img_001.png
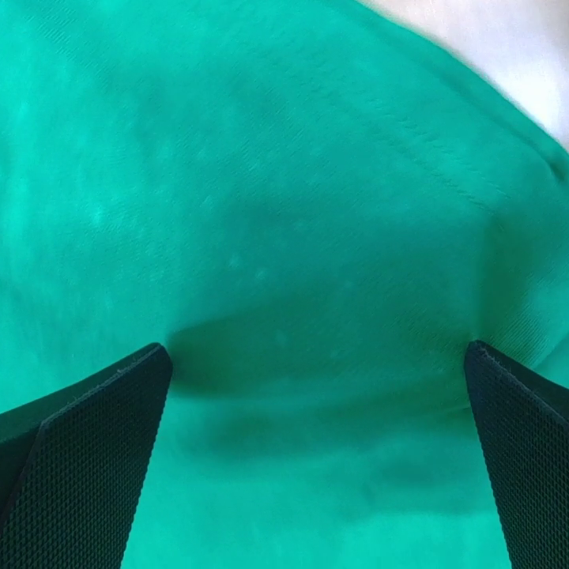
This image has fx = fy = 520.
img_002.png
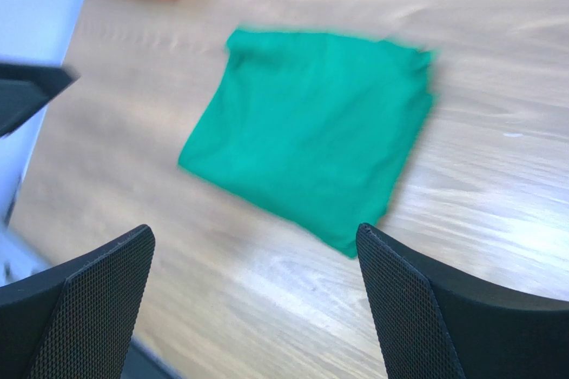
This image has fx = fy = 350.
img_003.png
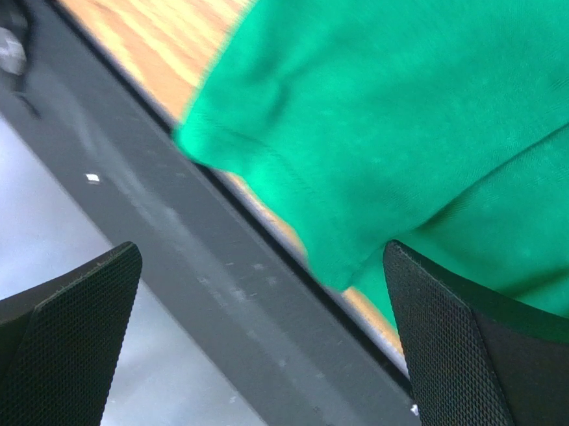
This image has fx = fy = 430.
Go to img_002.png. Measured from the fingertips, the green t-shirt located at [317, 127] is 8 inches away.
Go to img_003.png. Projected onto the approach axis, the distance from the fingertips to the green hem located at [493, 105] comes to 1 inch.
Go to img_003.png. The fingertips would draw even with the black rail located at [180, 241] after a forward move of 3 inches.
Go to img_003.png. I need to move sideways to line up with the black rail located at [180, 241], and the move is 2 inches to the left.
